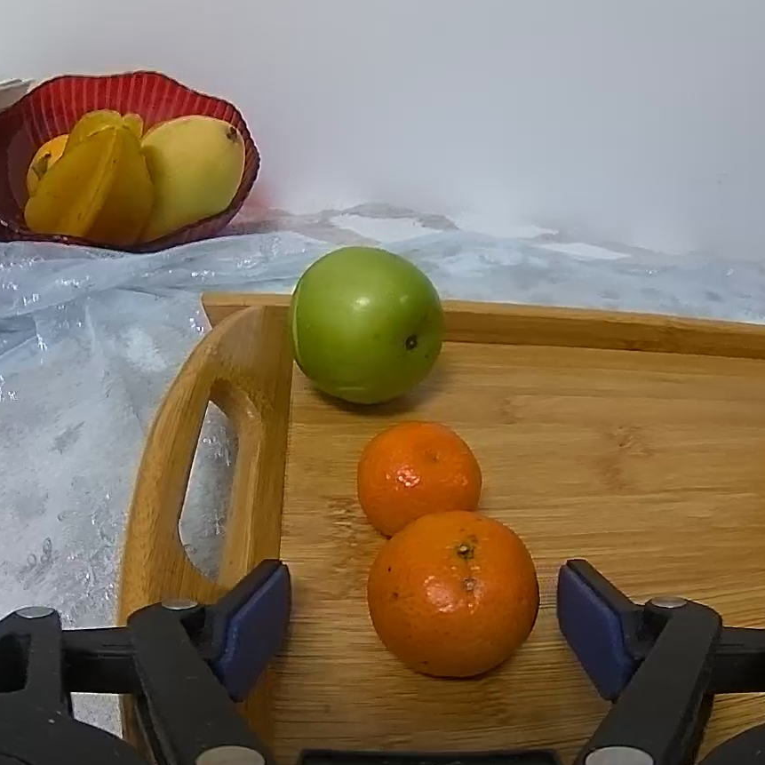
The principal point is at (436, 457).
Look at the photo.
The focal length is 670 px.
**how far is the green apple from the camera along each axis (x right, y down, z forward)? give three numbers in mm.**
-22, -26, 227

